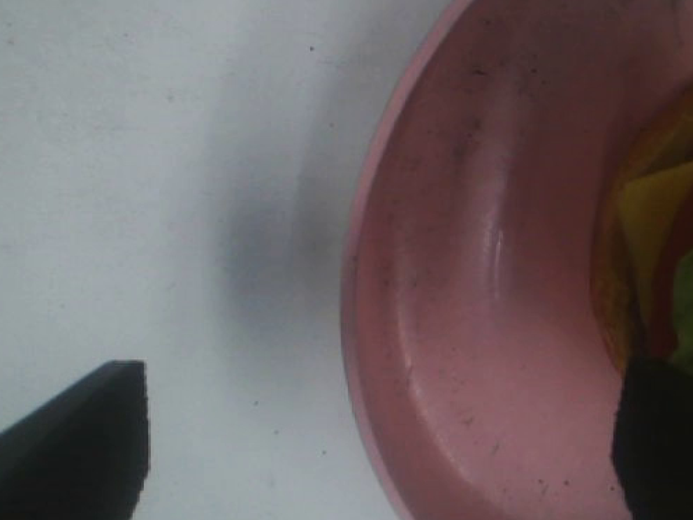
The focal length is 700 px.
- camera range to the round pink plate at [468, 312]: 18.6 centimeters.
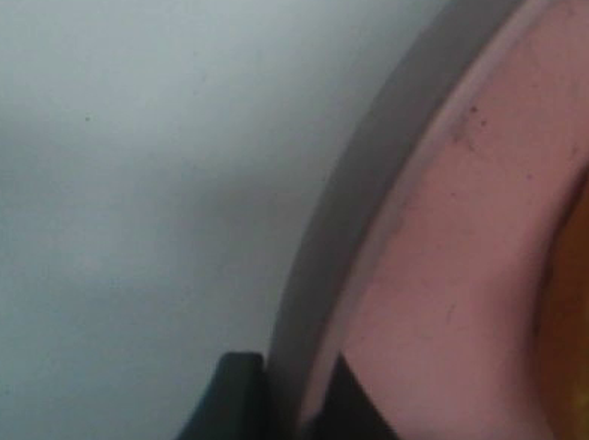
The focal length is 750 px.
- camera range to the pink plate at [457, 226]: 12.0 centimeters.
